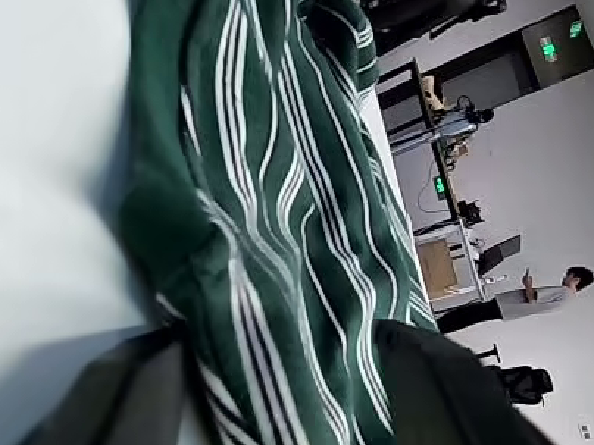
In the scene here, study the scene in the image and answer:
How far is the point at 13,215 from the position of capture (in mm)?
86

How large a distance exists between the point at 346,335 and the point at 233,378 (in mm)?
80

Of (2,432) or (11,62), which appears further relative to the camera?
(11,62)

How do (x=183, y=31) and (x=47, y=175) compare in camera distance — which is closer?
(x=47, y=175)

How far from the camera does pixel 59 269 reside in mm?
89

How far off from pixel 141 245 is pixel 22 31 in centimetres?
5.2

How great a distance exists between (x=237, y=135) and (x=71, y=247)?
6.2cm

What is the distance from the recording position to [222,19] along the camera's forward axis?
14.7 centimetres

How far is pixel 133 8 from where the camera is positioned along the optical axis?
0.14m

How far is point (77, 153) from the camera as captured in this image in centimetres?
10.3

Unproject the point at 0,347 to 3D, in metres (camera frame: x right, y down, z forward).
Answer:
(-0.051, 0.021, 0.075)

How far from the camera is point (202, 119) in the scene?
5.15 inches

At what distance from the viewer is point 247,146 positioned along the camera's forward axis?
0.15 m

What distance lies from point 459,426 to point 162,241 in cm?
7.4

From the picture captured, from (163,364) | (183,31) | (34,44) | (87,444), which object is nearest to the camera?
(87,444)

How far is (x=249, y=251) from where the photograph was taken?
0.379 feet

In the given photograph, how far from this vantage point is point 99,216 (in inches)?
4.01

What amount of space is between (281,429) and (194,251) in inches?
1.76

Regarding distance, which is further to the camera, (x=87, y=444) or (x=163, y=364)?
(x=163, y=364)

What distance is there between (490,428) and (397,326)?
3.0 cm

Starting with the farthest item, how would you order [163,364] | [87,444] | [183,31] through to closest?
1. [183,31]
2. [163,364]
3. [87,444]

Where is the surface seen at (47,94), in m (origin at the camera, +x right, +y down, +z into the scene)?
(-0.054, -0.027, 0.103)

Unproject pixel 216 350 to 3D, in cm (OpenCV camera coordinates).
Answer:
(-1.8, 2.9, 9.7)
